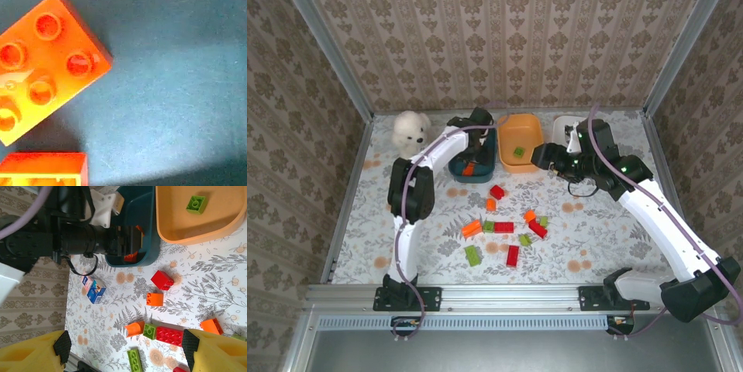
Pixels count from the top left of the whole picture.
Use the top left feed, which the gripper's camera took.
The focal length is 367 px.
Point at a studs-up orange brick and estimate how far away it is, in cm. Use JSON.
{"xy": [31, 75], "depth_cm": 12.5}
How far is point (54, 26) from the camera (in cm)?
12.1
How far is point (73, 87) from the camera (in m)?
0.124
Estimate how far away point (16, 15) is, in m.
0.141
